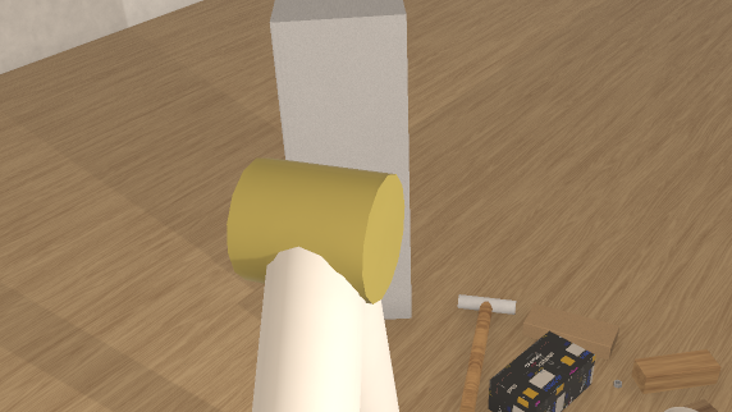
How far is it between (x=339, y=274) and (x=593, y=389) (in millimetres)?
873

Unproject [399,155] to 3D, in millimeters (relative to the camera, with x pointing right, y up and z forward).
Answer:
(57, 86, 1335)

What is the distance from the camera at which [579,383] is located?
1.303 metres

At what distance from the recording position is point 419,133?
2.218m

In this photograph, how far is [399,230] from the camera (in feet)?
2.260

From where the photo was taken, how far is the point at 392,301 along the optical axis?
1.498 metres

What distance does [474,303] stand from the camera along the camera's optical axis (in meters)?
1.519

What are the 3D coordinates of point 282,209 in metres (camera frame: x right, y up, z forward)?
(-0.067, -0.003, 0.621)

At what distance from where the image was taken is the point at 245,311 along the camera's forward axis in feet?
5.120

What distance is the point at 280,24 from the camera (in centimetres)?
121.3

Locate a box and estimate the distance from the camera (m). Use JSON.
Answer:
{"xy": [540, 383], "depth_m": 1.259}

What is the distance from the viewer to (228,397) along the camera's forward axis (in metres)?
1.355
